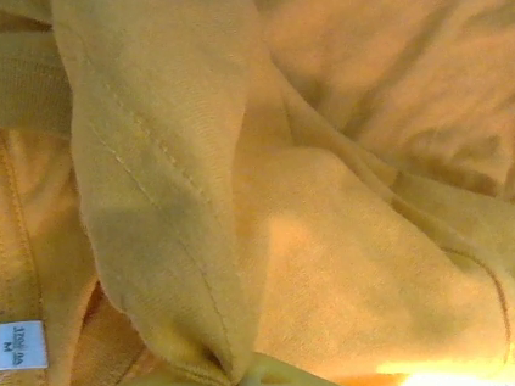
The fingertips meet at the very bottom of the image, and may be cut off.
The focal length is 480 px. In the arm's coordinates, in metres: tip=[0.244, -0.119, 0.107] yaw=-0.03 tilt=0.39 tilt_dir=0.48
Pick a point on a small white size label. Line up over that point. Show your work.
Small white size label: at (20, 343)
Going straight down, the gripper lands at: (143, 221)
Gap right in the picture ≈ -0.049 m
Gap up in the picture ≈ -0.034 m
Picture right, in the arm's axes = (cos(yaw), sin(yaw)) = (cos(-0.03), sin(-0.03)) = (1.000, -0.030)
Picture up, in the arm's axes = (-sin(yaw), cos(yaw)) = (0.030, 1.000)
Move = gap right · picture right + gap up · picture up = -0.049 · (1.000, -0.030) + (-0.034) · (0.030, 1.000) = (-0.050, -0.033) m
Goal = tip + move = (0.244, -0.119) + (-0.050, -0.033) = (0.194, -0.152) m
Length of the move = √((-0.050)² + (-0.033)²) = 0.060 m
Already lined up (within 0.02 m)? 0.060 ≥ 0.02, so no
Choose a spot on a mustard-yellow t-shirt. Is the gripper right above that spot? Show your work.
Mustard-yellow t-shirt: at (393, 95)
Going straight down, the gripper lands at: (143, 221)
Gap right in the picture ≈ 0.119 m
Gap up in the picture ≈ 0.046 m
Picture right, in the arm's axes = (cos(yaw), sin(yaw)) = (cos(-0.03), sin(-0.03)) = (1.000, -0.030)
Picture up, in the arm's axes = (-sin(yaw), cos(yaw)) = (0.030, 1.000)
Move = gap right · picture right + gap up · picture up = 0.119 · (1.000, -0.030) + 0.046 · (0.030, 1.000) = (0.120, 0.042) m
Goal = tip + move = (0.244, -0.119) + (0.120, 0.042) = (0.364, -0.077) m
Length of the move = √(0.120² + 0.042²) = 0.127 m
Lined up (within 0.02 m)? 0.127 ≥ 0.02, so no
